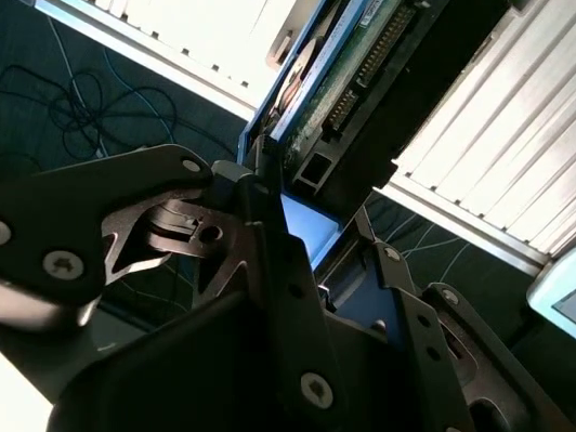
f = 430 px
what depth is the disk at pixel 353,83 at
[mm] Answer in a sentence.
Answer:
I'd estimate 126 millimeters.
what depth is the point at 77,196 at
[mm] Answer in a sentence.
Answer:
I'd estimate 81 millimeters.
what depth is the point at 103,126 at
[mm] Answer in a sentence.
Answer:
I'd estimate 1430 millimeters.
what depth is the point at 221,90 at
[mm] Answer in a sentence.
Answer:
I'd estimate 523 millimeters.
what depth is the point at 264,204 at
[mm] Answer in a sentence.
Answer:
I'd estimate 111 millimeters.
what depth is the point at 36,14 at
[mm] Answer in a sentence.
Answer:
I'd estimate 1261 millimeters.
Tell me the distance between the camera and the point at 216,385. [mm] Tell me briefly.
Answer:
67 millimeters, roughly.
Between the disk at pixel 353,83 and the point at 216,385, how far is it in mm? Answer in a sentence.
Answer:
The distance is about 93 millimeters.
